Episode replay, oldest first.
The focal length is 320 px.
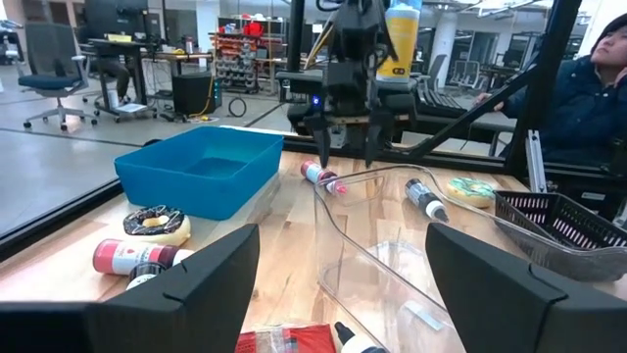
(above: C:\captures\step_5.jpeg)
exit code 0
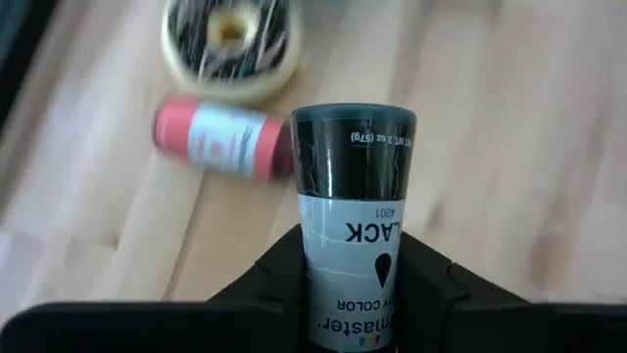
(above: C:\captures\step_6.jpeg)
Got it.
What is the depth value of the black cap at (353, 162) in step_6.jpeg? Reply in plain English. That's 67 millimeters.
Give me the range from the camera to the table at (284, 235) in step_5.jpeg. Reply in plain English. Looks like 427 millimeters.
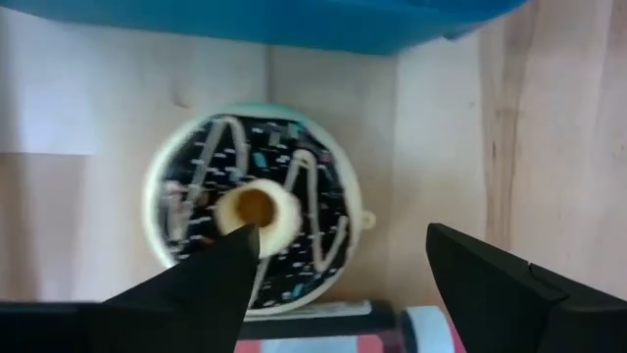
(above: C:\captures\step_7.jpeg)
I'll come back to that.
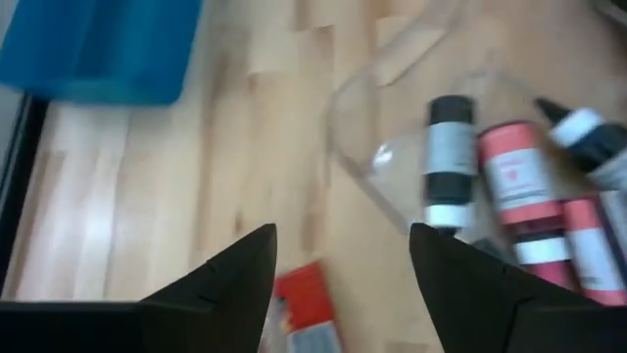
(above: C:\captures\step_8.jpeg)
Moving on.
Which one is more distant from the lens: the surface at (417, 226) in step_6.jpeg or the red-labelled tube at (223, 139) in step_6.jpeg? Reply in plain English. It's the surface at (417, 226) in step_6.jpeg.
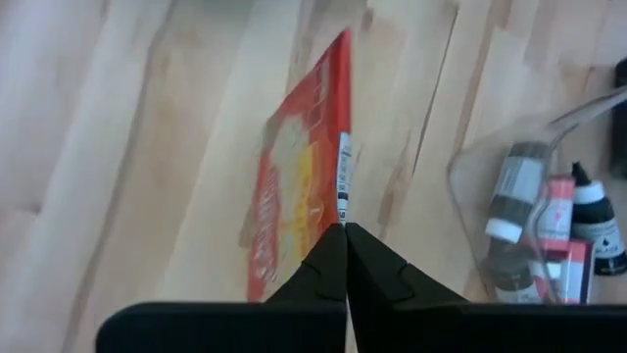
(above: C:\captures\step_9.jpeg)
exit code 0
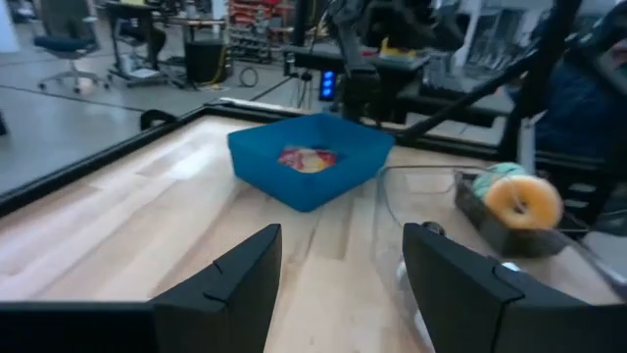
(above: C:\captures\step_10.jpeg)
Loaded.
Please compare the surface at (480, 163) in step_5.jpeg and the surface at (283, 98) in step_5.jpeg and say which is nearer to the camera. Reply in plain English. The surface at (480, 163) in step_5.jpeg is closer to the camera.
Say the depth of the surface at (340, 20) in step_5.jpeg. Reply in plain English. Depth: 417 millimeters.
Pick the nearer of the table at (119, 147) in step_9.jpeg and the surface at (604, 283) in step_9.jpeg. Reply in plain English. Going with the table at (119, 147) in step_9.jpeg.
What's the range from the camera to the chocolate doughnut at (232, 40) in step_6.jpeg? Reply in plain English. I'd estimate 176 millimeters.
